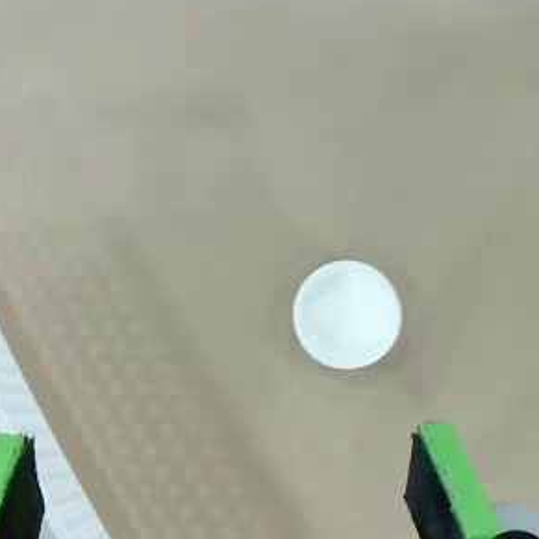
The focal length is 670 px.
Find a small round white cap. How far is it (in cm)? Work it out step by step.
Location: (347, 312)
Endpoints: (293, 314), (402, 314)
Apparent size = 402 - 293 = 109 px
Physical size ~ 5.4 cm
Distance from the camera = focal length * physical size / apparent size = 670 * 5.4 / 109 = 33.2 cm
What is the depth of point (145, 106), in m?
0.365
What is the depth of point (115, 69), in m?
0.371
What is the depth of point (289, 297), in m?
0.335
